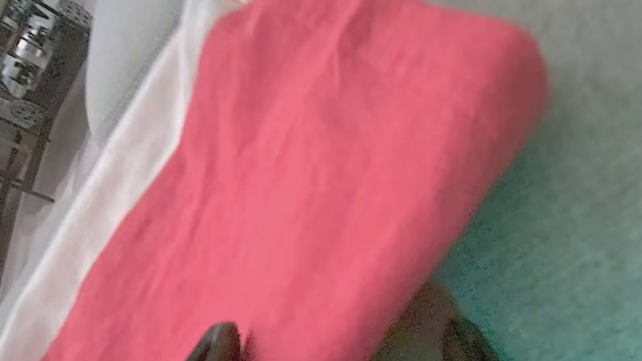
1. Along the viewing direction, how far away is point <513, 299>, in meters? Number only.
0.095
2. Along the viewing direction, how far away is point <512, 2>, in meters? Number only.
0.123
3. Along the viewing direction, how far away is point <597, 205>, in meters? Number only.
0.089
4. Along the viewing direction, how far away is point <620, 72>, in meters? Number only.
0.096
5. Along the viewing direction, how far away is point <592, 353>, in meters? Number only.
0.081
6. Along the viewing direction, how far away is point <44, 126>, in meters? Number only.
2.354
